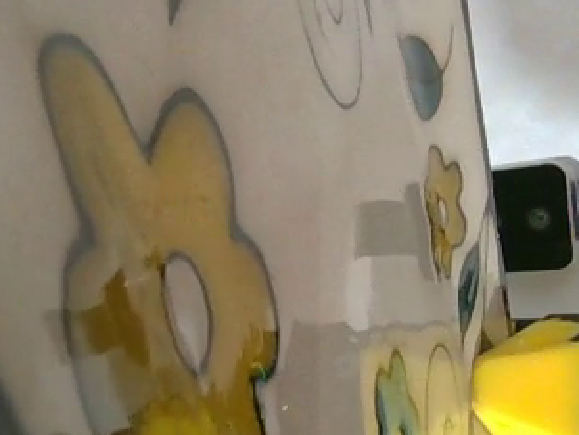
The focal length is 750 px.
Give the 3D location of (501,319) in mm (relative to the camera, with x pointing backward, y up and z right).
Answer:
(-256, -34, 69)

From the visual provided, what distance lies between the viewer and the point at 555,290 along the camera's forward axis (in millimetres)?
304

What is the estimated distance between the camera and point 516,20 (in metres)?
0.71

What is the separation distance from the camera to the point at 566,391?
22.4 cm

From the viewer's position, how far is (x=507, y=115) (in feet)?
2.38

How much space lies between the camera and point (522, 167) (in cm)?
30.0

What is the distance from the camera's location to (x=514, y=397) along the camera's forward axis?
0.22 metres

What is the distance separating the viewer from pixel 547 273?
0.30 m

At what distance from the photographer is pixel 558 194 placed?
29.6 cm

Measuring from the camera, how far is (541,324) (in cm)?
25.9
